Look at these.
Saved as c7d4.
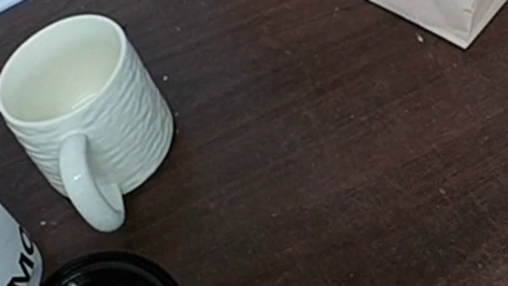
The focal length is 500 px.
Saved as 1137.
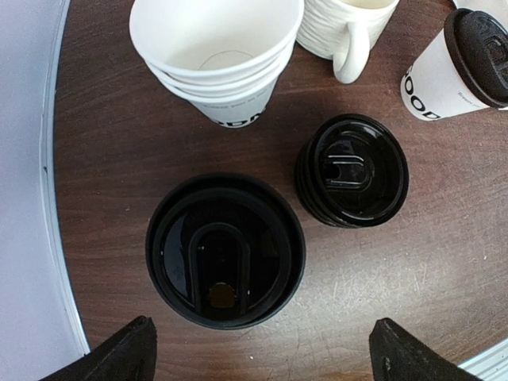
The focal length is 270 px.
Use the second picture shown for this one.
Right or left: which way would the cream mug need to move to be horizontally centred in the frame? left
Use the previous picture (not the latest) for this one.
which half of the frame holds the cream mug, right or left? left
